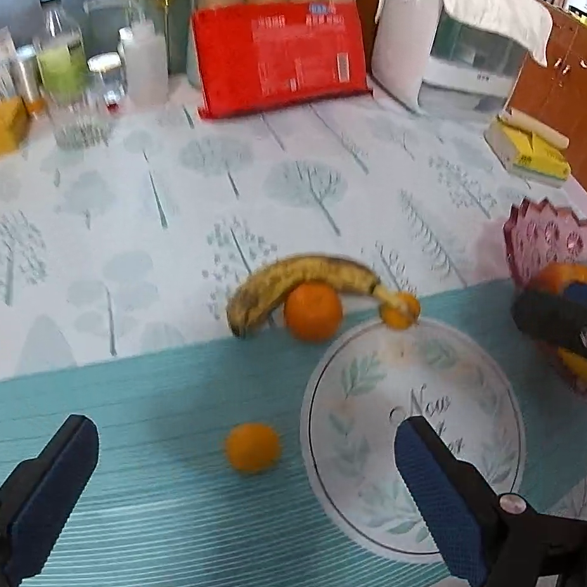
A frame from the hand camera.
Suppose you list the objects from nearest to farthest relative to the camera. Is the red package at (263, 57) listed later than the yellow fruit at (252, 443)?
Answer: yes
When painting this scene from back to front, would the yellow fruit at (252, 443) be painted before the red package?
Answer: no
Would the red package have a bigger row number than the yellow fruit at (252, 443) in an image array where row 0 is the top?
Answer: no
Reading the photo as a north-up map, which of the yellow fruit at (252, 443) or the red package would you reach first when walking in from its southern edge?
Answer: the yellow fruit
